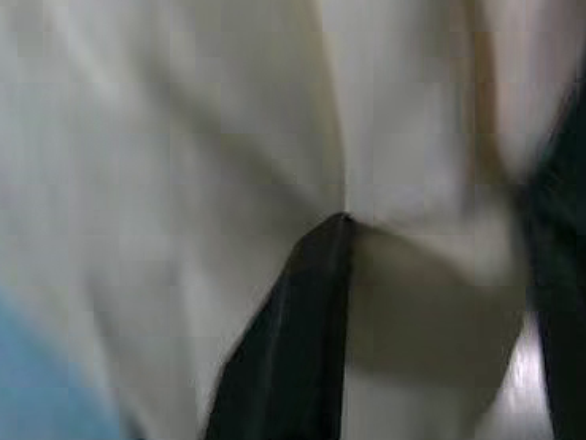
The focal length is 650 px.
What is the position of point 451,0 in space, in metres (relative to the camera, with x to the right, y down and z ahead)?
(0.020, -0.028, 0.079)

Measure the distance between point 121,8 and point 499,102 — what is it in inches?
2.20

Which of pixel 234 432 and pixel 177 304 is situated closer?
pixel 234 432

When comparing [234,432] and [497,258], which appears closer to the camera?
[234,432]

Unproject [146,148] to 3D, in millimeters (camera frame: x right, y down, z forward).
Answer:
(-22, -11, 102)

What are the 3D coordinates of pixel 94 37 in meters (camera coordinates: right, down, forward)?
(-0.029, -0.027, 0.096)

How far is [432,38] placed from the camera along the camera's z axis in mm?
82

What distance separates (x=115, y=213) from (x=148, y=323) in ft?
0.073

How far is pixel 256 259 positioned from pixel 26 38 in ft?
0.162

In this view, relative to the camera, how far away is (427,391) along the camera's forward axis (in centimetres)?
11.3

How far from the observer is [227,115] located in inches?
3.87

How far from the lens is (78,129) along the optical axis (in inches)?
4.10

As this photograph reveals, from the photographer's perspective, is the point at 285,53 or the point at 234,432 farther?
the point at 285,53

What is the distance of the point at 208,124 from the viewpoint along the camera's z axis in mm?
99

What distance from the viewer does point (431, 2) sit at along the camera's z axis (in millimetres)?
79

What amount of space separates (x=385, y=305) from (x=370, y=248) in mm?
10

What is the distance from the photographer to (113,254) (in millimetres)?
114

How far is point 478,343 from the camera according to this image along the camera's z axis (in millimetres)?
108

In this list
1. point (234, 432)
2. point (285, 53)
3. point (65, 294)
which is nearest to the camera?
point (234, 432)

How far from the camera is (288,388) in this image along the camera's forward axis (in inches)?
2.96

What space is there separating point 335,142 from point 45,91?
4.6cm

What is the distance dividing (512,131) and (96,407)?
0.098 meters

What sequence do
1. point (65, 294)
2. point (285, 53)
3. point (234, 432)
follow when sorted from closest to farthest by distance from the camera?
point (234, 432) → point (285, 53) → point (65, 294)
